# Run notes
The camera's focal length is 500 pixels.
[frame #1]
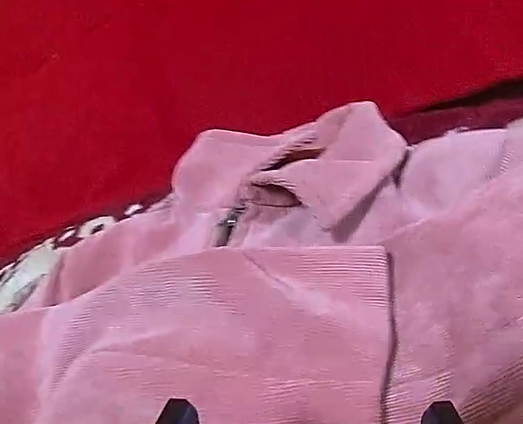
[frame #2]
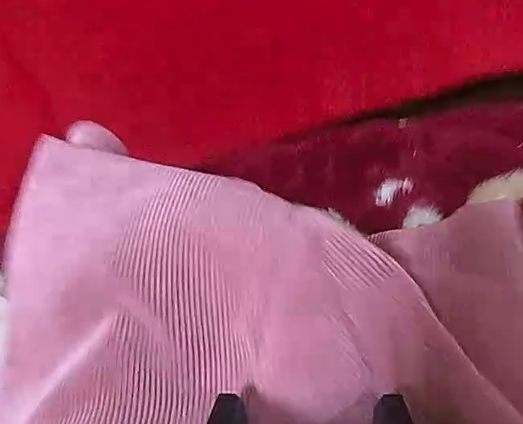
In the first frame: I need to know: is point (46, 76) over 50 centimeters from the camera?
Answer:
Yep
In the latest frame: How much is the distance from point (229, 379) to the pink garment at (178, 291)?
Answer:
Approximately 3.3 centimeters
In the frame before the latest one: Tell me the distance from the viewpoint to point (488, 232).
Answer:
Approximately 18.7 centimeters
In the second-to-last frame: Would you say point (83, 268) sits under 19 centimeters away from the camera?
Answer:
Nope
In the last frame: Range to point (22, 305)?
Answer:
Approximately 18.4 centimeters
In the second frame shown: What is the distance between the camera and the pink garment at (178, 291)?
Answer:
Approximately 15.0 centimeters
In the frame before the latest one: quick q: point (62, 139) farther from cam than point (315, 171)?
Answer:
Yep
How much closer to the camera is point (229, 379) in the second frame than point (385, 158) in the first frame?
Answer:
16.1 centimeters
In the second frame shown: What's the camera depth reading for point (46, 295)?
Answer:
Approximately 17.5 centimeters
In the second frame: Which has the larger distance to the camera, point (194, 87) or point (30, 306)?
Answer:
Point (194, 87)
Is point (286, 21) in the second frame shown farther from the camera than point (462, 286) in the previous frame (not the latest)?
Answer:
Yep
